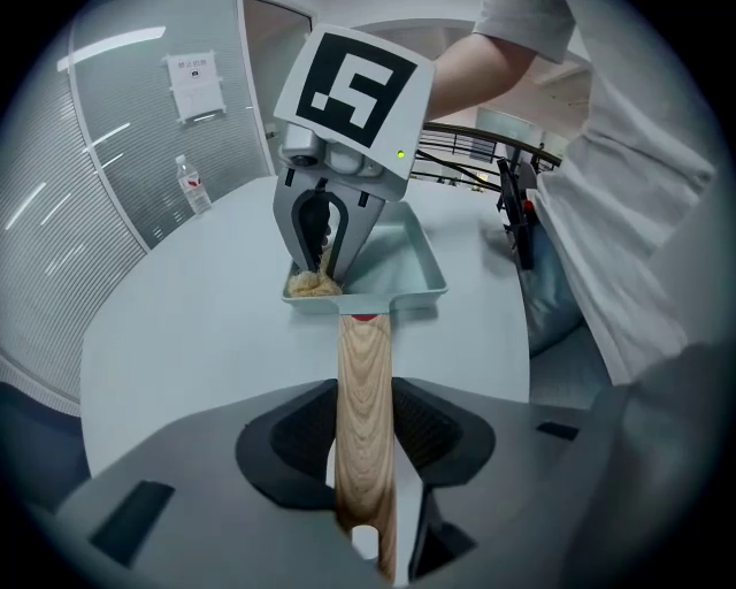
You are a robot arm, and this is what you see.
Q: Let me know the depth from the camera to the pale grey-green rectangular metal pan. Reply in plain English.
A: 21.9 cm.
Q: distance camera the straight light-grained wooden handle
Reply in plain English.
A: About 10.8 cm.
